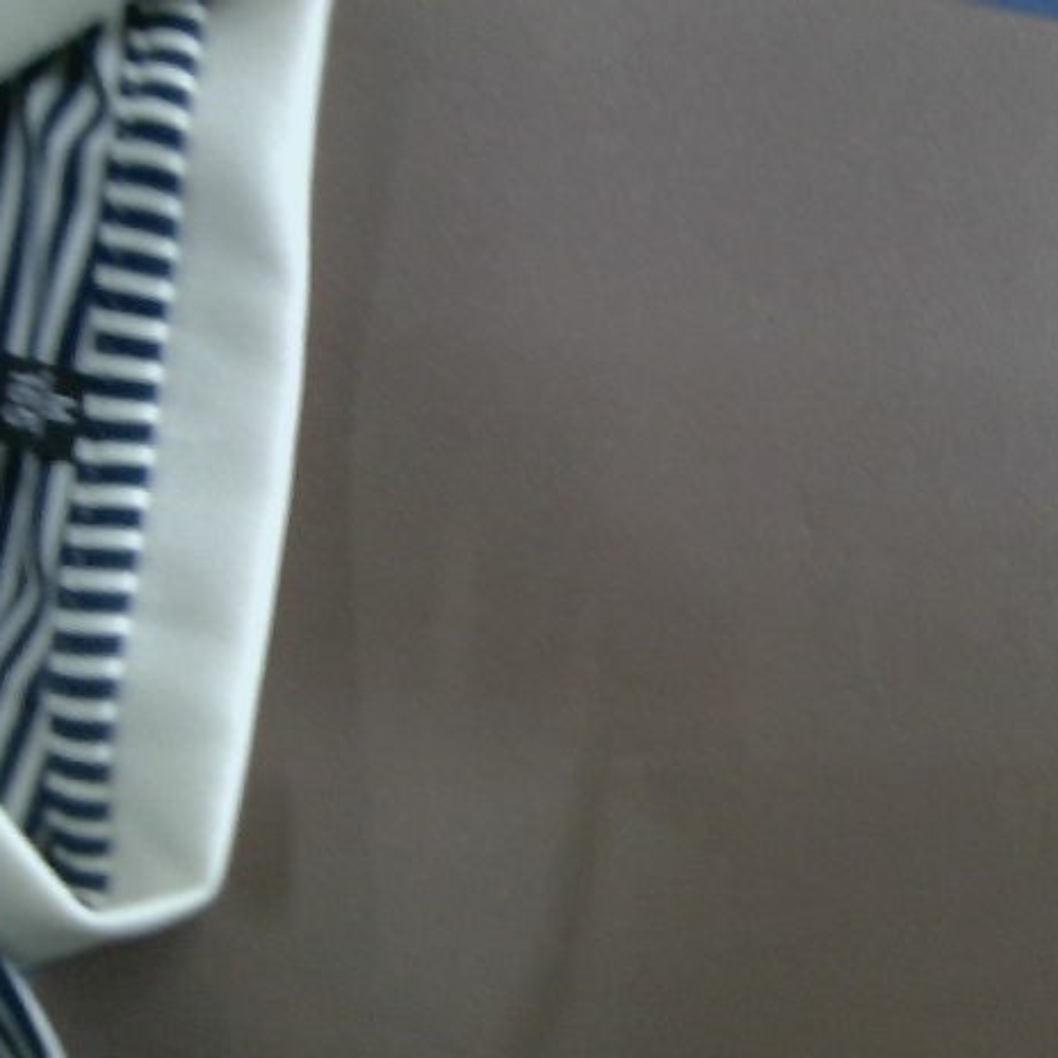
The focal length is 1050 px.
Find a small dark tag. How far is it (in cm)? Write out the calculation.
Location: (30, 411)
Edges: (25, 447), (45, 363)
Size in pixels = √((45 - 25)² + (447 - 363)²) = 86 px
Physical size ≈ 1.4 cm
Distance from the camera = focal length · physical size / size in pixels = 1050 · 1.4 / 86 = 17.1 cm
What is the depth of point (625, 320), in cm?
19.7
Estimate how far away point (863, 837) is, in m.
0.22
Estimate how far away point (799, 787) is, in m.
0.21
